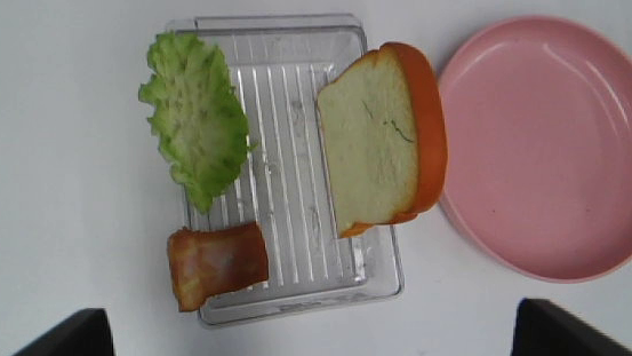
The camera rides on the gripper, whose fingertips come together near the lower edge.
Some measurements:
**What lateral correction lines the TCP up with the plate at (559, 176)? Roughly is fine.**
right by 8 inches

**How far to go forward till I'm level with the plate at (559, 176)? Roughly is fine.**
13 inches

